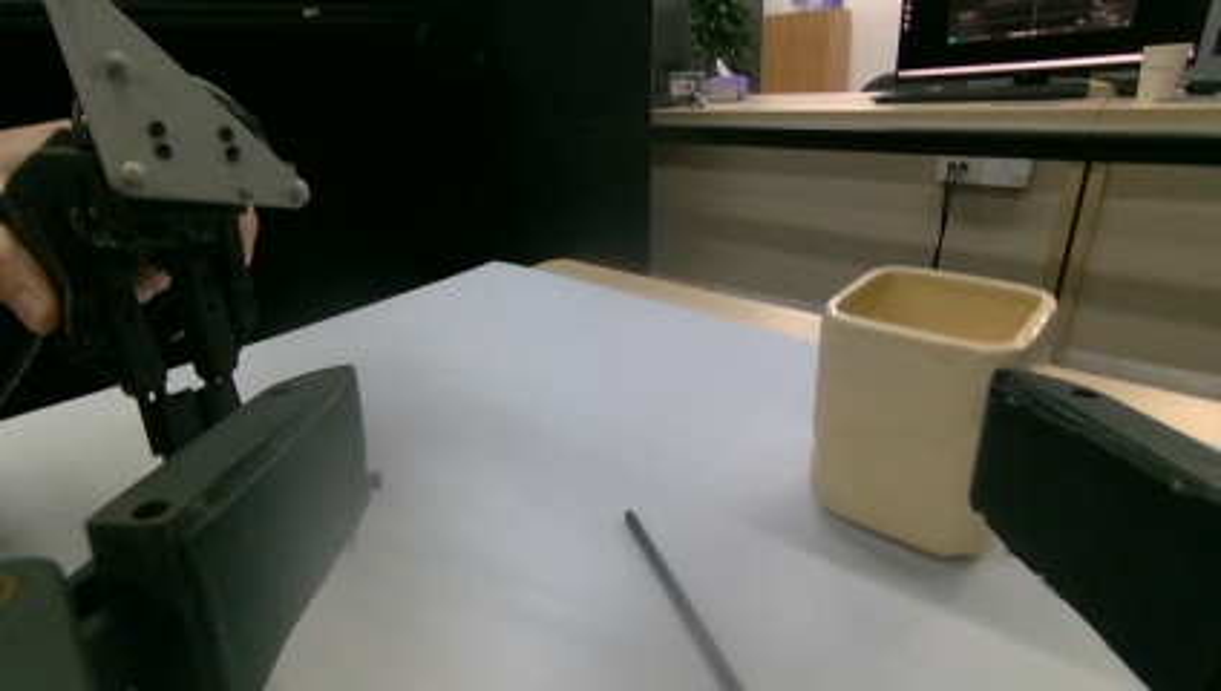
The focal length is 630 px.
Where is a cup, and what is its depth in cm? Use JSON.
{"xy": [879, 393], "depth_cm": 26.4}
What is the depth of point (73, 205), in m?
0.216
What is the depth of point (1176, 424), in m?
0.386
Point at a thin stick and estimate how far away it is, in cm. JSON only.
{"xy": [724, 663], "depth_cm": 24.1}
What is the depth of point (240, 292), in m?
0.262
